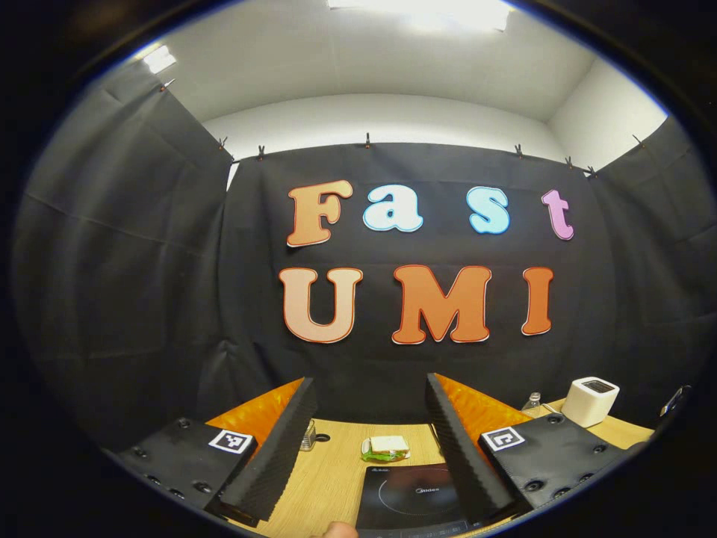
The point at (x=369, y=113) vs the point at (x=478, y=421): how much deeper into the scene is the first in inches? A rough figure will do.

61

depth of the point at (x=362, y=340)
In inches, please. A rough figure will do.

30

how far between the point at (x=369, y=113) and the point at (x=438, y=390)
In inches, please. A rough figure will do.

86

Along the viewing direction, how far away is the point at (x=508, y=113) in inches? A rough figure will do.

55

